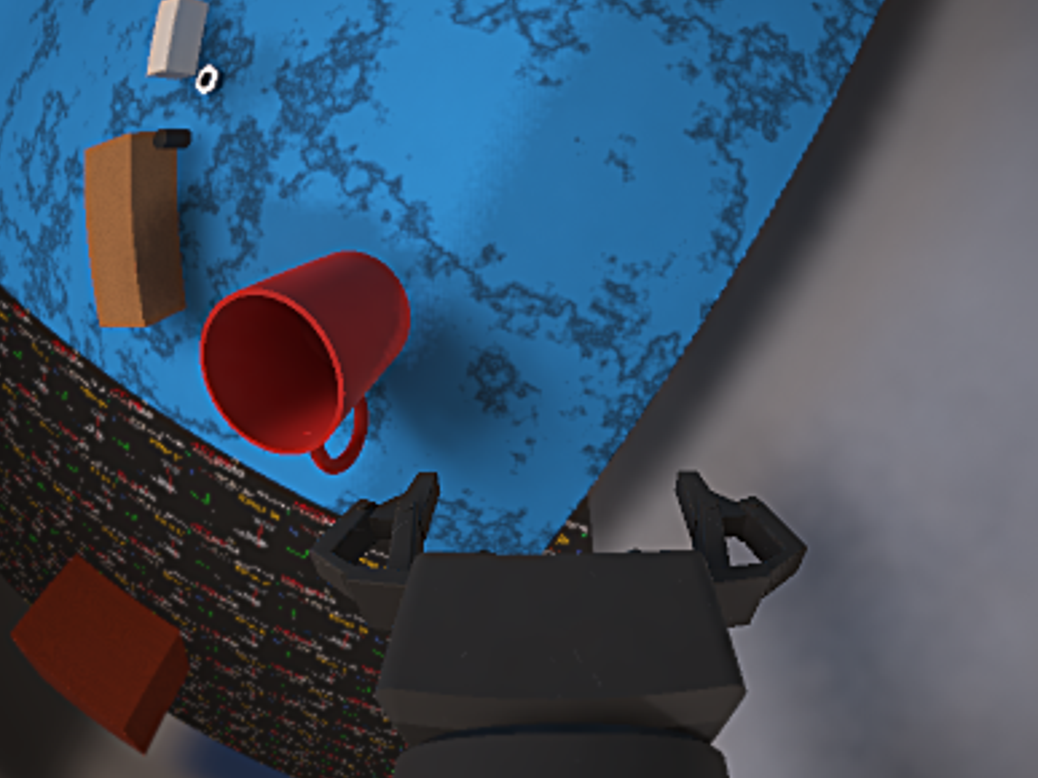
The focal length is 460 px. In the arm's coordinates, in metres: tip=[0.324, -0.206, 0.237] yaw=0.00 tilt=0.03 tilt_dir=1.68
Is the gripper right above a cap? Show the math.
Cap: pixel (173, 138)
Where the gripper would land: (556, 338)
Gap right in the image ≈ -0.270 m
Gap up in the image ≈ 0.173 m
Image right, in the arm's axes = (cos(yaw), sin(yaw)) = (cos(0.00), sin(0.00)) = (1.000, 0.000)
Image up, in the arm's axes = (-sin(yaw), cos(yaw)) = (0.000, 1.000)
Move = gap right × image right + gap up × image up = -0.270 × (1.000, 0.000) + 0.173 × (0.000, 1.000) = (-0.270, 0.173) m
Target = tip + move = (0.324, -0.206) + (-0.270, 0.173) = (0.054, -0.033) m
Distance to move = √((-0.270)² + 0.173²) = 0.321 m
Lined up (within 0.02 m)? 0.321 ≥ 0.02, so no
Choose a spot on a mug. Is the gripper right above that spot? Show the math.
Mug: pixel (291, 360)
Where the gripper would land: (556, 338)
Gap right in the image ≈ -0.178 m
Gap up in the image ≈ 0.001 m
Image right, in the arm's axes = (cos(yaw), sin(yaw)) = (cos(0.00), sin(0.00)) = (1.000, 0.000)
Image up, in the arm's axes = (-sin(yaw), cos(yaw)) = (0.000, 1.000)
Move = gap right × image right + gap up × image up = -0.178 × (1.000, 0.000) + 0.001 × (0.000, 1.000) = (-0.178, 0.001) m
Target = tip + move = (0.324, -0.206) + (-0.178, 0.001) = (0.146, -0.205) m
Distance to move = √((-0.178)² + 0.001²) = 0.178 m
Lined up (within 0.02 m)? 0.178 ≥ 0.02, so no
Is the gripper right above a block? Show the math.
Block: pixel (178, 38)
Where the gripper would land: (556, 338)
Gap right in the image ≈ -0.261 m
Gap up in the image ≈ 0.249 m
Image right, in the arm's axes = (cos(yaw), sin(yaw)) = (cos(0.00), sin(0.00)) = (1.000, 0.000)
Image up, in the arm's axes = (-sin(yaw), cos(yaw)) = (0.000, 1.000)
Move = gap right × image right + gap up × image up = -0.261 × (1.000, 0.000) + 0.249 × (0.000, 1.000) = (-0.261, 0.249) m
Target = tip + move = (0.324, -0.206) + (-0.261, 0.249) = (0.063, 0.043) m
Distance to move = √((-0.261)² + 0.249²) = 0.361 m
Lined up (within 0.02 m)? 0.361 ≥ 0.02, so no
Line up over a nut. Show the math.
Nut: pixel (205, 79)
Where the gripper would land: (556, 338)
Gap right in the image ≈ -0.251 m
Gap up in the image ≈ 0.216 m
Image right, in the arm's axes = (cos(yaw), sin(yaw)) = (cos(0.00), sin(0.00)) = (1.000, 0.000)
Image up, in the arm's axes = (-sin(yaw), cos(yaw)) = (0.000, 1.000)
Move = gap right × image right + gap up × image up = -0.251 × (1.000, 0.000) + 0.216 × (0.000, 1.000) = (-0.251, 0.216) m
Target = tip + move = (0.324, -0.206) + (-0.251, 0.216) = (0.073, 0.010) m
Distance to move = √((-0.251)² + 0.216²) = 0.331 m
Lined up already (within 0.02 m)? 0.331 ≥ 0.02, so no
